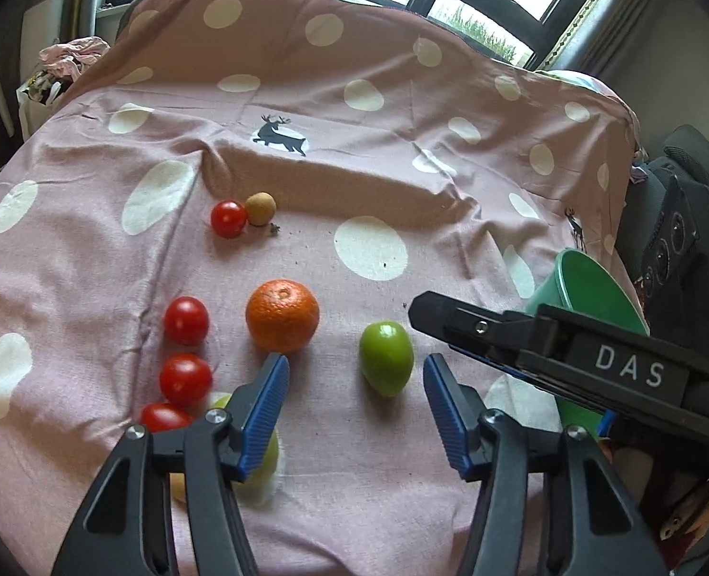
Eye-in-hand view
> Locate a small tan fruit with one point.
(261, 208)
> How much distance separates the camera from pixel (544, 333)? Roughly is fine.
roughly 62 mm
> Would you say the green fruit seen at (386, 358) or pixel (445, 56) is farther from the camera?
pixel (445, 56)
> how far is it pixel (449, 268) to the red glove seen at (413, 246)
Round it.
no red glove in this image
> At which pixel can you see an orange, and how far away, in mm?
(282, 315), 146 mm
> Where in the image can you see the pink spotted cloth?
(312, 132)
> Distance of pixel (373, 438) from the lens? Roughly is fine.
roughly 157 mm
